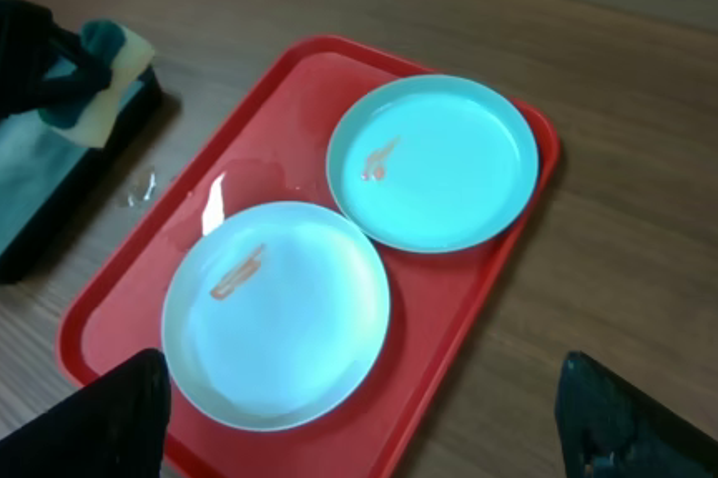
- From where this photo was taken, how far away is the plate at column 276, row 302?
a. 0.11 m
b. 0.44 m
c. 0.22 m
d. 0.89 m
- b.
- Estimate the distance that separates the plate at column 276, row 302 and the red tray at column 265, row 150.
a. 1.49 m
b. 0.16 m
c. 0.33 m
d. 0.70 m
- b.
- I'm wondering whether the plate at column 276, row 302 is less wide than 0.083 m.
a. Yes
b. No
- b.
